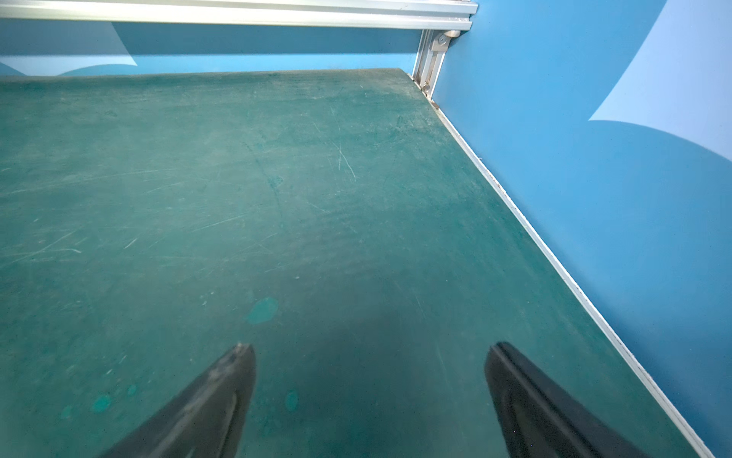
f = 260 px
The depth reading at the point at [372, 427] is 14.5 centimetres.
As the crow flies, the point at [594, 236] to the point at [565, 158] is 8.0 centimetres.
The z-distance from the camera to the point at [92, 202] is 20.5 centimetres.
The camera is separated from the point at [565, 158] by 27.5 centimetres.
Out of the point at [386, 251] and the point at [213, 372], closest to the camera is the point at [213, 372].
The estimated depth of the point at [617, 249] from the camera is 23.9 centimetres.
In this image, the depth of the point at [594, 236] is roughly 25.6 centimetres.
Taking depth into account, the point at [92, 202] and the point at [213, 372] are 22.2 centimetres apart.
